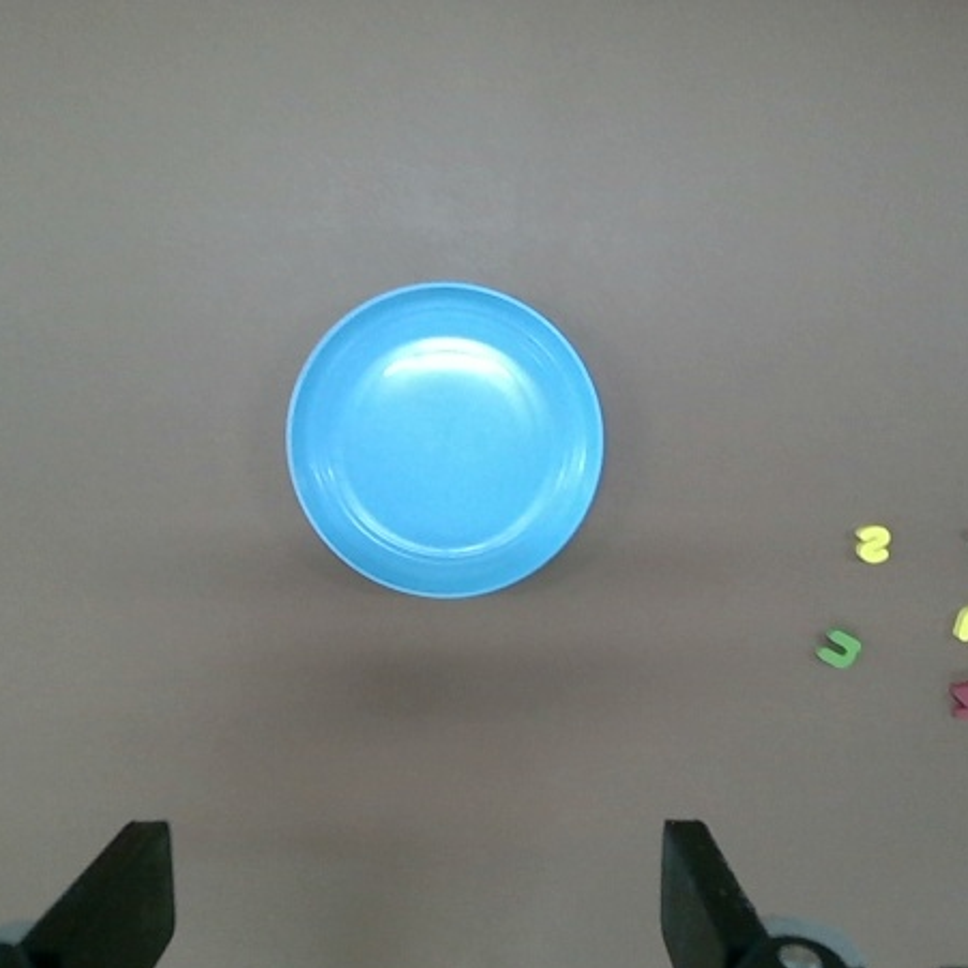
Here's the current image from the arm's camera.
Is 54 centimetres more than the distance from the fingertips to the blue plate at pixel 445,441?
yes
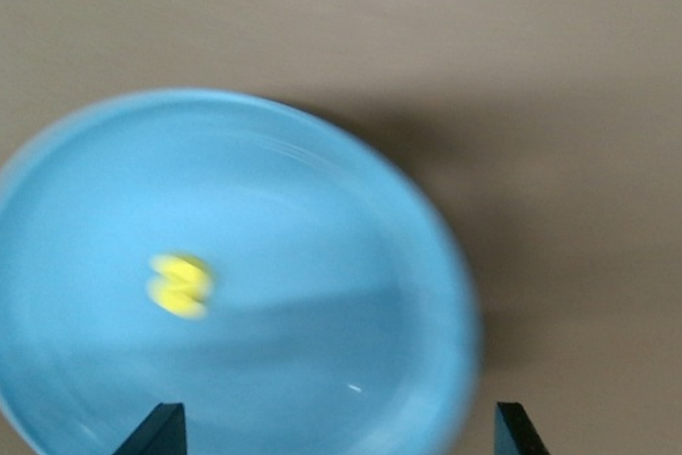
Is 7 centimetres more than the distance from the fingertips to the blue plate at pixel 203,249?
no
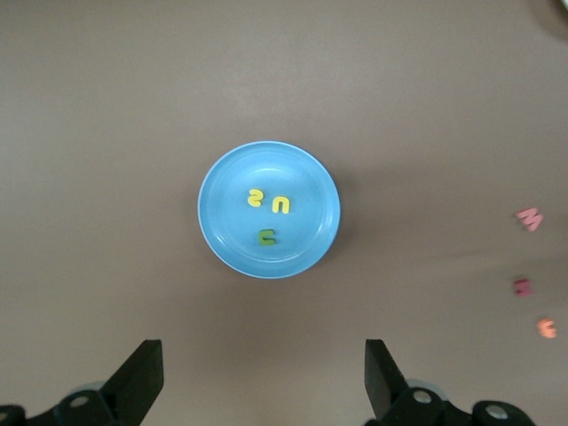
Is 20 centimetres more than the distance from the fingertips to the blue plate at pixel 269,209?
no
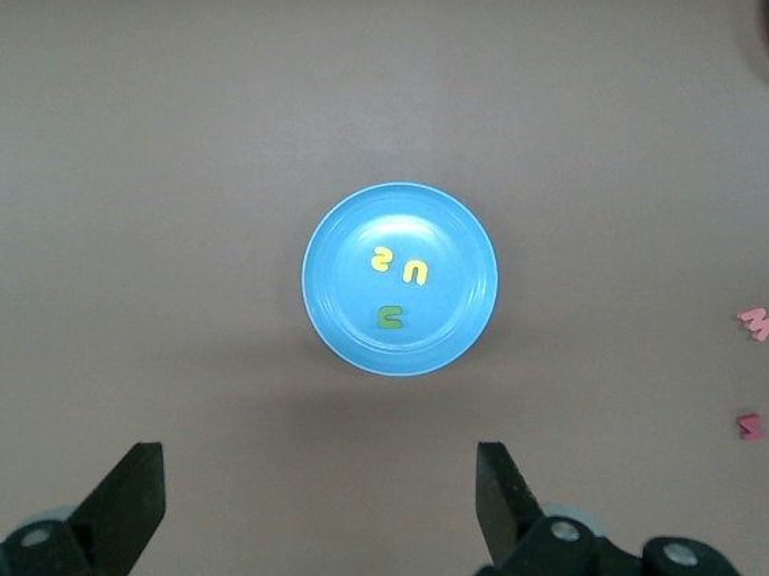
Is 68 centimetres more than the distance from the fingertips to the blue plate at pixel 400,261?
yes
